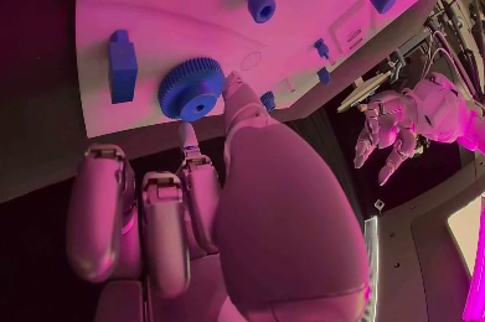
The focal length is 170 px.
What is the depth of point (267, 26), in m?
0.12
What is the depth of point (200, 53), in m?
0.11
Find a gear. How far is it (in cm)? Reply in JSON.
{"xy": [191, 88], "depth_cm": 11.9}
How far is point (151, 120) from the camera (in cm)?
15.7
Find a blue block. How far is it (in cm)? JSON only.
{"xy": [123, 66], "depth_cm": 6.0}
